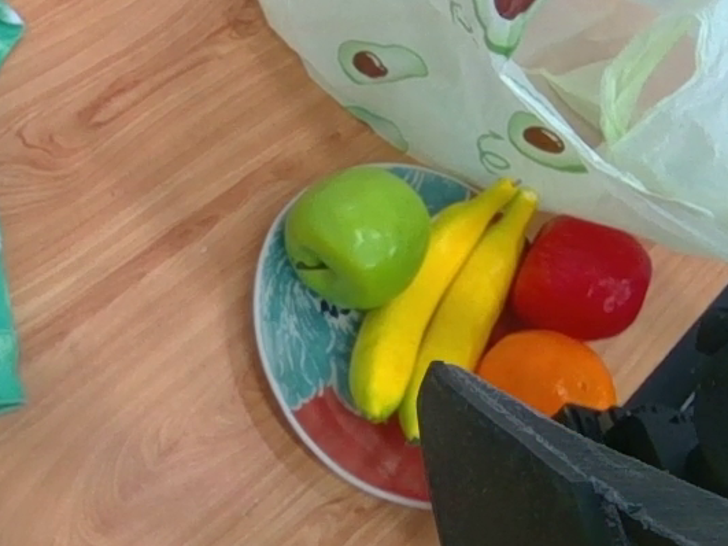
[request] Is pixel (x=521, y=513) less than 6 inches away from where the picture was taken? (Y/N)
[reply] Y
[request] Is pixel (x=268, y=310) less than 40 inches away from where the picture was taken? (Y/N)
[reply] Y
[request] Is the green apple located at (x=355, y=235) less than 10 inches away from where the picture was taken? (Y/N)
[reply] N
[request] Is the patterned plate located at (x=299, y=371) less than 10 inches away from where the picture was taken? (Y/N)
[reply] N
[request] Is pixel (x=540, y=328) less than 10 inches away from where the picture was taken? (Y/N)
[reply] N
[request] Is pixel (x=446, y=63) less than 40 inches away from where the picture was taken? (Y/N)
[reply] Y
